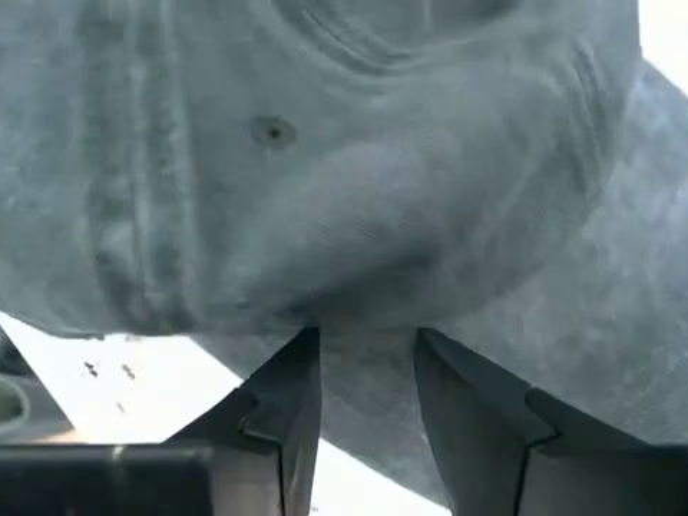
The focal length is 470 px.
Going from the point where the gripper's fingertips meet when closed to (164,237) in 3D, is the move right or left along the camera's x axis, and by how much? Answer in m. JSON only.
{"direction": "left", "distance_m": 0.043}

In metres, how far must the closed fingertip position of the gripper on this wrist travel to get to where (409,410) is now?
0.020

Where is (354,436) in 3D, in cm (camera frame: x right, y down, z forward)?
(0.2, 4.3, 11.0)

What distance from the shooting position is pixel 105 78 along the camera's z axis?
3.75 inches

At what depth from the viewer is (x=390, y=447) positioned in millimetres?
112

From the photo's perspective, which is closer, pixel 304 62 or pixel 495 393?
pixel 495 393

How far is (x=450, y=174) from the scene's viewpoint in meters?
0.104

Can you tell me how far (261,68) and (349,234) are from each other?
0.042m

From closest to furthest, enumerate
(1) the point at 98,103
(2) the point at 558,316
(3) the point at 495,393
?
(3) the point at 495,393
(1) the point at 98,103
(2) the point at 558,316

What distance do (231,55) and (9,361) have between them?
23.4 cm

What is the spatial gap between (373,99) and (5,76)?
8.0 cm

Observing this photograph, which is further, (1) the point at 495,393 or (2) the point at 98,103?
(2) the point at 98,103

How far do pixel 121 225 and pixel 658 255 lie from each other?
13.2 cm

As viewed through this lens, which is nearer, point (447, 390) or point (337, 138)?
point (447, 390)

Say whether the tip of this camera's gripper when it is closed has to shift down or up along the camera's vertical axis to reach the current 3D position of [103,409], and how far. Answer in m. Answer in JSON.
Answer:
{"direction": "down", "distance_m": 0.023}

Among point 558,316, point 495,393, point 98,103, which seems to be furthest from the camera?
point 558,316

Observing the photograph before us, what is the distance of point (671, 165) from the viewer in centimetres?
12.7

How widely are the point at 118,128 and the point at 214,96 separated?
2.2cm

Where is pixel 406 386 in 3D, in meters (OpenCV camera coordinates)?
(0.015, 0.031, 0.113)

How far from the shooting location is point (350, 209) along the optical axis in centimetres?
10.0

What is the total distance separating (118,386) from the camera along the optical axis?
5.14 inches

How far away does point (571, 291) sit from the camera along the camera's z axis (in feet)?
0.396

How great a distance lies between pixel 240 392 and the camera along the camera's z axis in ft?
0.234

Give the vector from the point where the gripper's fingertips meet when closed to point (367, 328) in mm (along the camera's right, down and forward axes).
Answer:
(1, -3, 2)

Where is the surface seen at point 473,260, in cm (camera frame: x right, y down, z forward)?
(3.1, 0.1, 11.2)

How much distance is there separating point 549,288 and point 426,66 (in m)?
0.063

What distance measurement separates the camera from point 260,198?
10.0 centimetres
